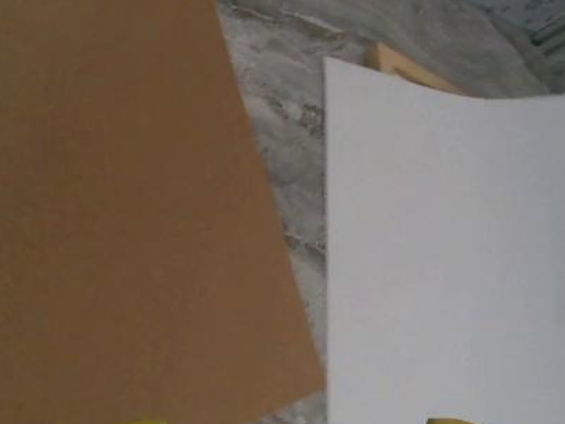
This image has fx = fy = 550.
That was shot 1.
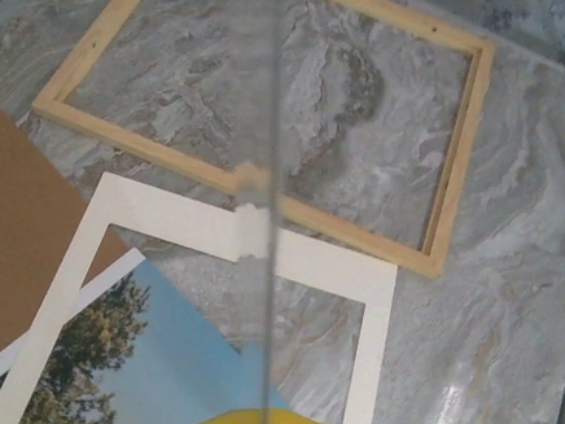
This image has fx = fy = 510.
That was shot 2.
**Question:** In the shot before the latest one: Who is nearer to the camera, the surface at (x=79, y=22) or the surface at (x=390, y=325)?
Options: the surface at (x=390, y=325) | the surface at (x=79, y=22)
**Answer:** the surface at (x=79, y=22)

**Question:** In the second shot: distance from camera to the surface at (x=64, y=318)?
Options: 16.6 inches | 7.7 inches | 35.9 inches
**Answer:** 16.6 inches

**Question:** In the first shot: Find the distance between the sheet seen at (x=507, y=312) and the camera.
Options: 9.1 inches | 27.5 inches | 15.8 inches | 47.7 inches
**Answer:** 15.8 inches

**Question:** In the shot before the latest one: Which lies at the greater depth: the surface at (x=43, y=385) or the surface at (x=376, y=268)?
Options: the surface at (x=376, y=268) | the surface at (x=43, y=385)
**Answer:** the surface at (x=376, y=268)

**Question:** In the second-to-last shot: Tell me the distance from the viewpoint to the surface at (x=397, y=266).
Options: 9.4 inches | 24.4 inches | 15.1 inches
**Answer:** 15.1 inches

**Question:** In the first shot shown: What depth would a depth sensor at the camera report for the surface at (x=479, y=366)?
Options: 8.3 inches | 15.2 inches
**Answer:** 15.2 inches

